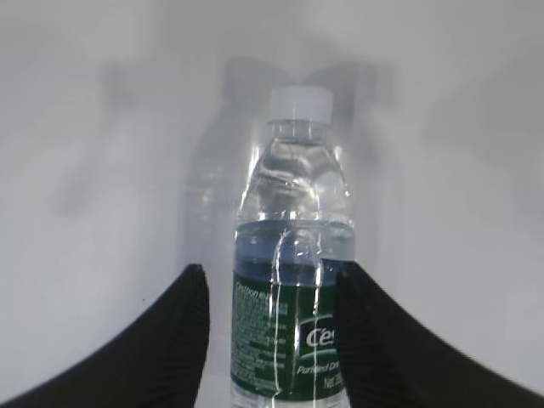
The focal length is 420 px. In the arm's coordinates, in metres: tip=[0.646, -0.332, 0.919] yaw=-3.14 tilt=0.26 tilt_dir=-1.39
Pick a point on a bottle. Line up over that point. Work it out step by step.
Bottle: pixel (295, 237)
Where the gripper would land: (274, 214)
Error right in the picture ≈ 0.010 m
Error up in the picture ≈ -0.009 m
Picture right, in the arm's axes = (cos(yaw), sin(yaw)) = (cos(-3.14), sin(-3.14)) = (-1.000, -0.002)
Picture up, in the arm's axes = (-sin(yaw), cos(yaw)) = (0.002, -1.000)
Move = error right * picture right + error up * picture up = 0.010 * (-1.000, -0.002) + (-0.009) * (0.002, -1.000) = (-0.010, 0.009) m
Goal = tip + move = (0.646, -0.332) + (-0.010, 0.009) = (0.636, -0.323) m
Length of the move = sqrt((-0.010)^2 + 0.009^2) = 0.013 m
Lined up before the move (within 0.02 m)? 0.013 < 0.02, so yes
